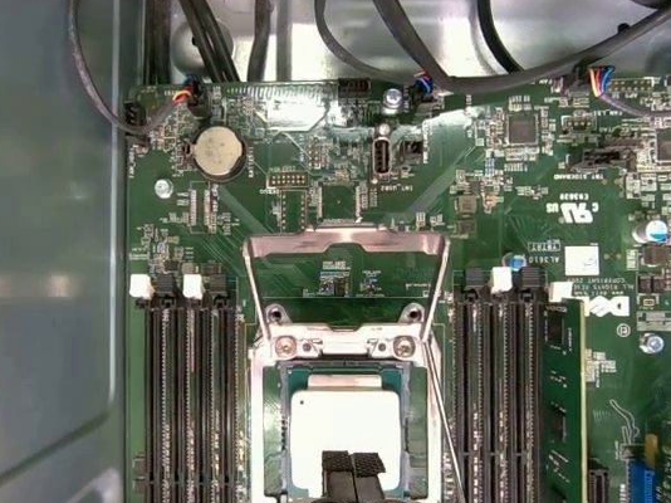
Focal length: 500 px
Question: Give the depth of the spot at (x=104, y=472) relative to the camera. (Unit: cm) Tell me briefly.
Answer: The distance from the camera to the spot at (x=104, y=472) is 18.6 cm.

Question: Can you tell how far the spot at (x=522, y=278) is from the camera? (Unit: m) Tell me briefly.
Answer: The spot at (x=522, y=278) sits 0.183 m from the camera.

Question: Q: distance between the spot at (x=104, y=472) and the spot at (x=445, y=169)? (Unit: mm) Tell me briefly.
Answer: The distance of the spot at (x=104, y=472) from the spot at (x=445, y=169) is about 180 mm.

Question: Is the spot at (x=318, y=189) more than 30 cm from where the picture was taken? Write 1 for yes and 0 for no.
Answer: 0

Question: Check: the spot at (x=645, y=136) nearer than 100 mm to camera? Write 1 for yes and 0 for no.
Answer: 0

